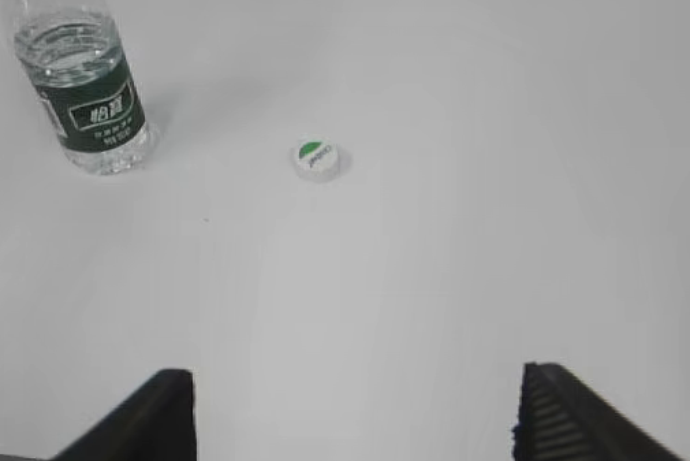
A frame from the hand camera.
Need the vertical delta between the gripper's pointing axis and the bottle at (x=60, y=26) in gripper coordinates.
Up: 4.4 centimeters
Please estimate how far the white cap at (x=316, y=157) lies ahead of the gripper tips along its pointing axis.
34.8 centimeters
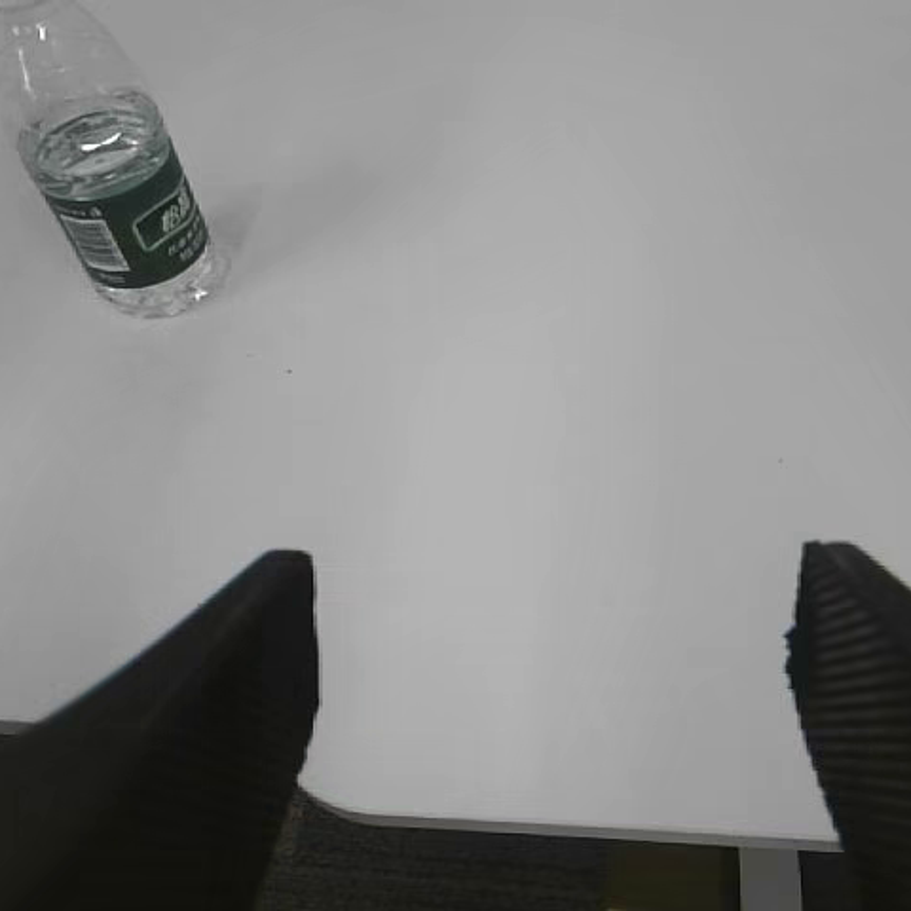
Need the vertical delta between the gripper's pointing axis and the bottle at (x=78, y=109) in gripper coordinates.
Up: 3.2 centimeters
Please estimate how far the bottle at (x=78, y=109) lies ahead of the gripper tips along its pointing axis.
29.3 centimeters
